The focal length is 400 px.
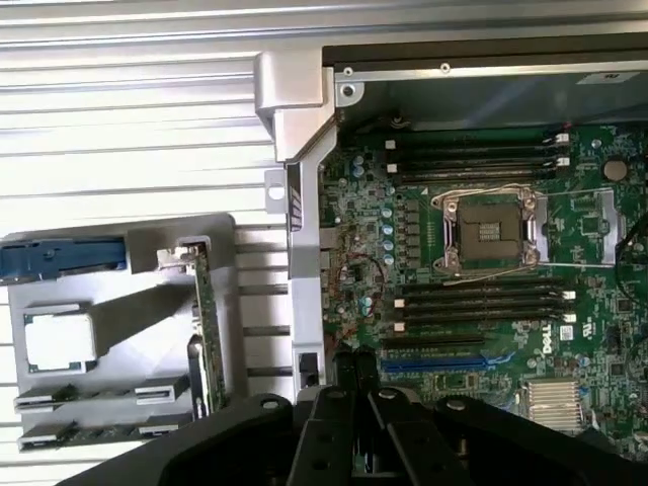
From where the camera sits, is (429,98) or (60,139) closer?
(429,98)

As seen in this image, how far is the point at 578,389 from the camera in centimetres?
35.5

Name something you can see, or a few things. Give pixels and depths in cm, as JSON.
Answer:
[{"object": "motherboard", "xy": [576, 201], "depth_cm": 35.2}, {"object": "ram", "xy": [101, 390], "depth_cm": 37.3}]

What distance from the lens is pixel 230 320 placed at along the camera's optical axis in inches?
14.76

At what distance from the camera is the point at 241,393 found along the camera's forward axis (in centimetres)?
37.6

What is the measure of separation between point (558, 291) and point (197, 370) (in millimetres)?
311

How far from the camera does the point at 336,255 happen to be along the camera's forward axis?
1.169ft

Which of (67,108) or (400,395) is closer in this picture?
(400,395)

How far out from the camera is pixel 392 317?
1.171ft

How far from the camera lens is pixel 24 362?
1.221 feet

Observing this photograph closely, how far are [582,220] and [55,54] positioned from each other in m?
0.513

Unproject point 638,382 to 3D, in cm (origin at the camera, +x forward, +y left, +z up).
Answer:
(35.7, -28.5, -12.2)

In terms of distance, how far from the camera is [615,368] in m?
0.357

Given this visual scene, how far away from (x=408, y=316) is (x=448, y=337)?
4.1 cm

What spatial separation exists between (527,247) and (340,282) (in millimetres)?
168

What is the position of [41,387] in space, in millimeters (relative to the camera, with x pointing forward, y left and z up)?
(372, 267, -132)

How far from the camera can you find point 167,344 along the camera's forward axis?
370mm

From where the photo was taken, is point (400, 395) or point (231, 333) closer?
point (400, 395)
